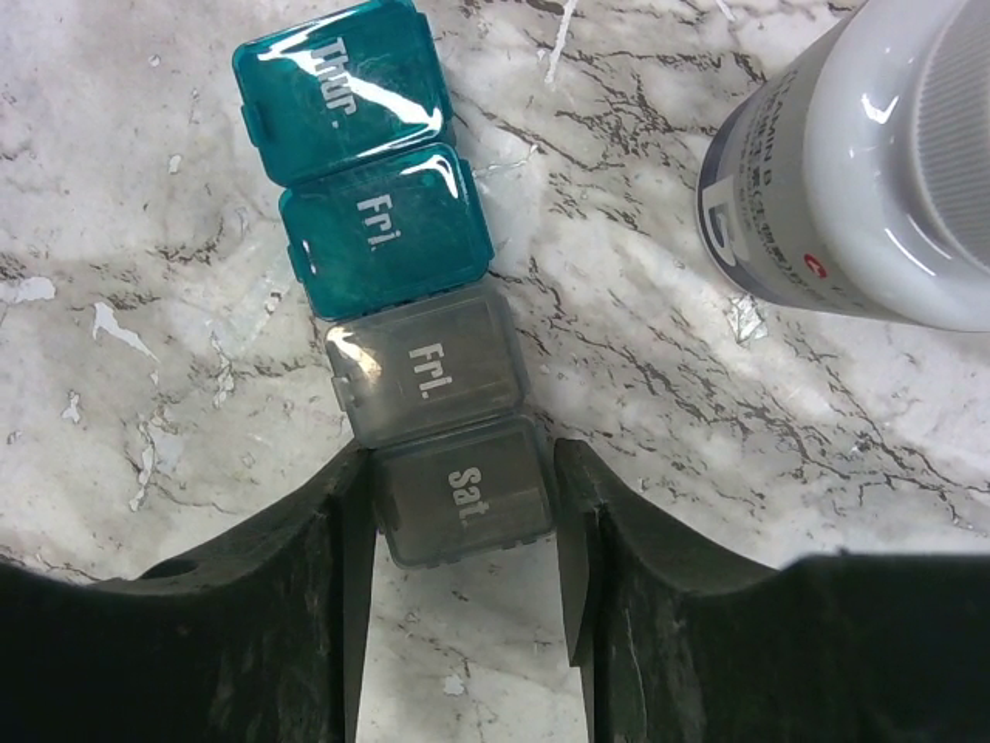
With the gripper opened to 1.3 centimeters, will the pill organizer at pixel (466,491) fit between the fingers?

No.

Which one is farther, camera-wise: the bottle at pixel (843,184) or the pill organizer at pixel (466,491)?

The pill organizer.

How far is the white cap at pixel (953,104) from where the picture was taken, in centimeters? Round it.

Roughly 6 centimeters.

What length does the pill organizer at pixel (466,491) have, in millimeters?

Roughly 37 millimeters.

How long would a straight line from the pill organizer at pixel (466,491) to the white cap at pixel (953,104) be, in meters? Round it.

Roughly 0.10 meters.

